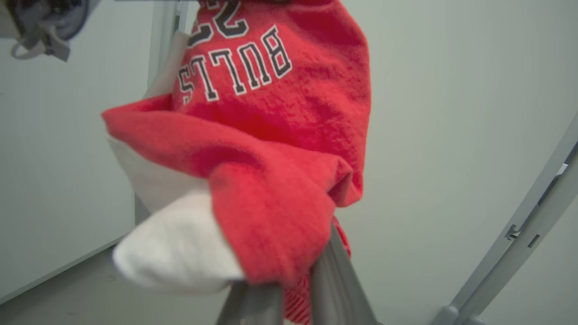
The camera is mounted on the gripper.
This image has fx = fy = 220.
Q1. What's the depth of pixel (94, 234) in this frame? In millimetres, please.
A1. 578 mm

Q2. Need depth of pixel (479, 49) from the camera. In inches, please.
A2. 16.9 in

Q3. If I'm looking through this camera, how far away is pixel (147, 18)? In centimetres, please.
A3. 50.4 cm

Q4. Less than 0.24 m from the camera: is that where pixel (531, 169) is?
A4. nope

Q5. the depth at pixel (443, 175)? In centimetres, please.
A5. 50.9 cm

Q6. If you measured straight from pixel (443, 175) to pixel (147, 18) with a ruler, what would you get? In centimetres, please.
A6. 78.7 cm

